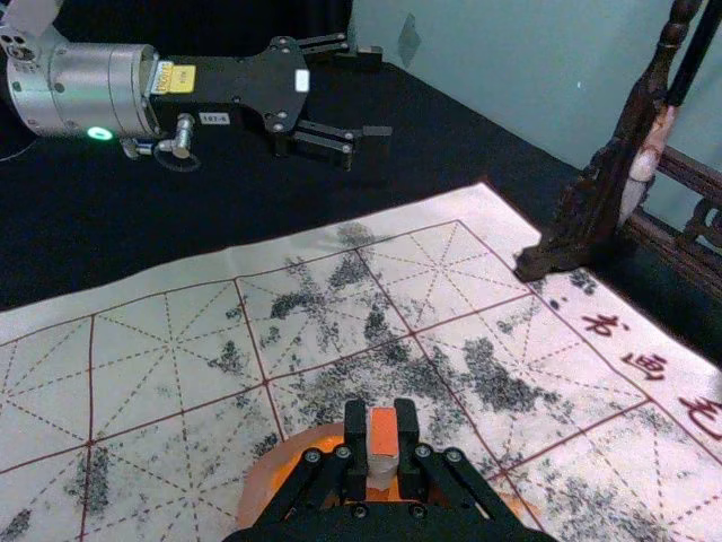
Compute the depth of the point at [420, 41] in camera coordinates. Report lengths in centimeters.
Its depth is about 64.4 cm.

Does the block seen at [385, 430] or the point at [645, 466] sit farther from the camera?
The point at [645, 466] is further away.

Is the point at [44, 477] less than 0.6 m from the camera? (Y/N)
Y

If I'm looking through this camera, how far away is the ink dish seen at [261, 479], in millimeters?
About 210 mm from the camera.

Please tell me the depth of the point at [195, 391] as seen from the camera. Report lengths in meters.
Around 0.262 m.

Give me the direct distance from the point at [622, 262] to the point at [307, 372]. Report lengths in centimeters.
About 25.1 cm apart.

